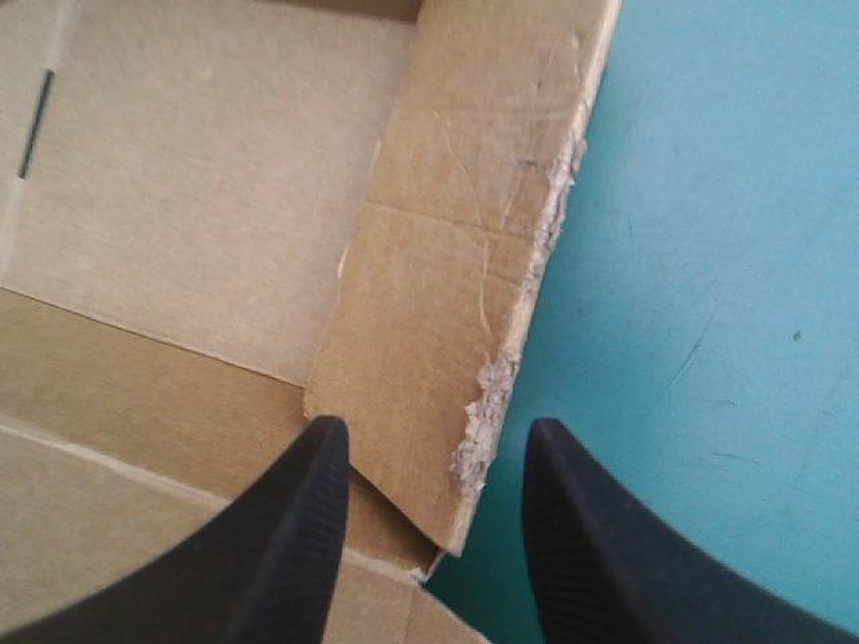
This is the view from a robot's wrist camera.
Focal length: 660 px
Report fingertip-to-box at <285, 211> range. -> 8.8 inches in a straight line.
